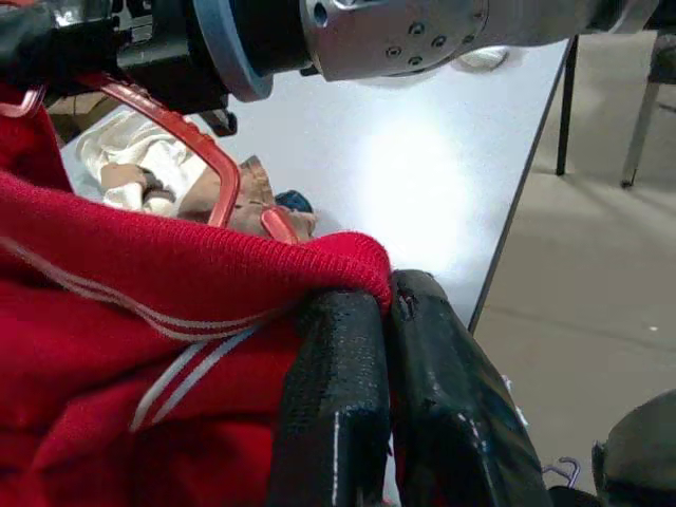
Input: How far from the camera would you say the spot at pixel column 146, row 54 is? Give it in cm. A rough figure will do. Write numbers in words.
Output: fourteen centimetres
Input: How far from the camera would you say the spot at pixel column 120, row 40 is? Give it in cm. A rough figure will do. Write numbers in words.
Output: fifteen centimetres
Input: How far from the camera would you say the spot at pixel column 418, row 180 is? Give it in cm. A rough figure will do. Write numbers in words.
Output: thirty-five centimetres
